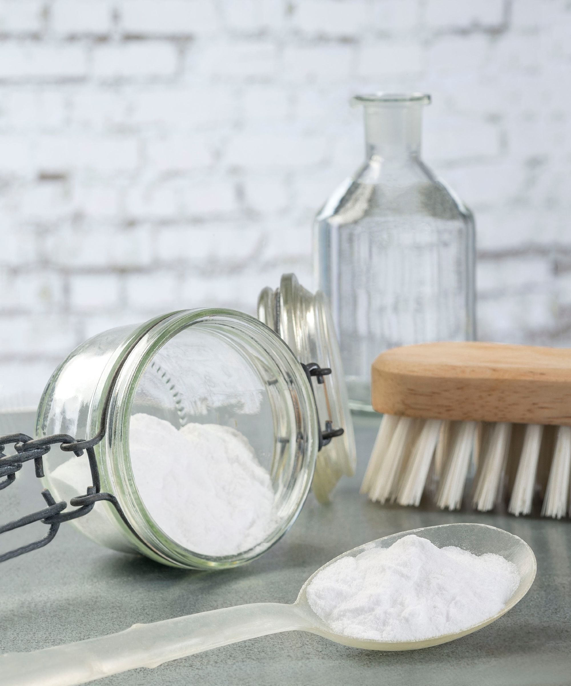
- What is the true 3D distance from the metal wire clasp at 328,423 to the jar glass lid at 321,350? Reply in plain English.
- It comes to 1.0 inches.
- How distant is the spoon bowl at 439,540 from the jar rim at 122,434? Reply in plain English.
- Close to 3.9 inches.
- How far back from the lens is the jar glass lid? Reply in plain English.
- Looks like 15.9 inches.
- camera to the jar rim at 122,434 distance pls
Reply in plain English.
- Depth: 13.3 inches.
- Work out how far the glass jar at 393,247 is from the camera's viewpoint. Reply in plain English.
- Looks like 19.8 inches.
